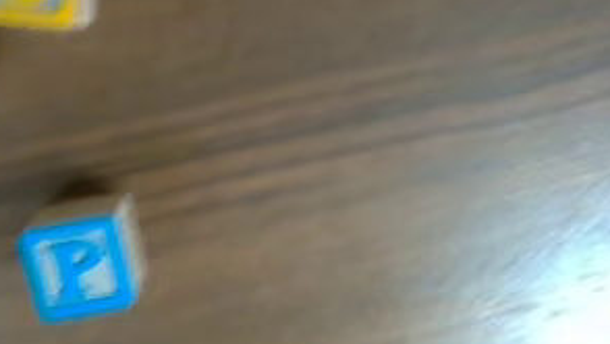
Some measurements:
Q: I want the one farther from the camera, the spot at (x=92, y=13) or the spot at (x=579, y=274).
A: the spot at (x=579, y=274)
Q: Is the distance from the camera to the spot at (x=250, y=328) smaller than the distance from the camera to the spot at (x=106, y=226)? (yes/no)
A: no
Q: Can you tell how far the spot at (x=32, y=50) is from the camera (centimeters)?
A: 21.5 centimetres
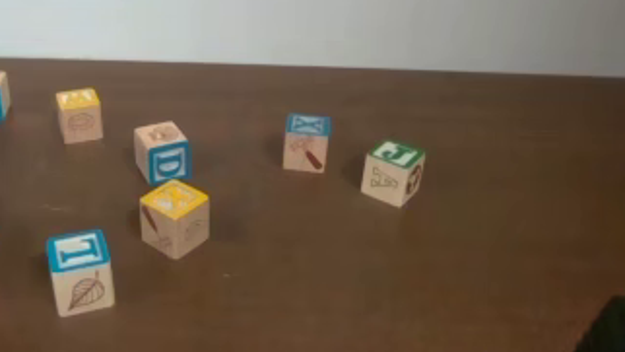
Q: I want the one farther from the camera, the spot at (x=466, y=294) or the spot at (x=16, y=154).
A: the spot at (x=16, y=154)
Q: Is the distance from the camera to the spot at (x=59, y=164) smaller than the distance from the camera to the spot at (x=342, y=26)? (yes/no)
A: yes
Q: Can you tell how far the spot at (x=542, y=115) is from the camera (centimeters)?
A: 57.6 centimetres
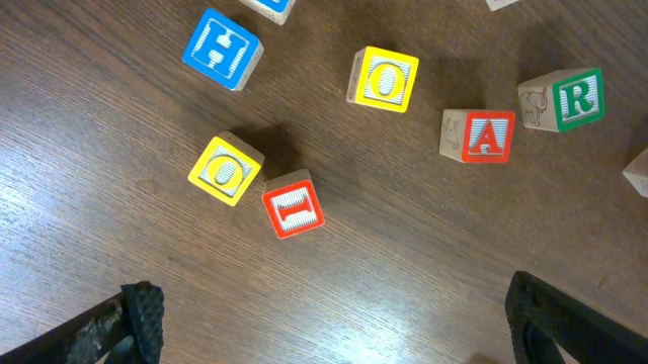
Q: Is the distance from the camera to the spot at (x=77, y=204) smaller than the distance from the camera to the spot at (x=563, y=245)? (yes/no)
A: yes
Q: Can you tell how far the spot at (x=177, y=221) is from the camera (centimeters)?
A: 21.8 centimetres
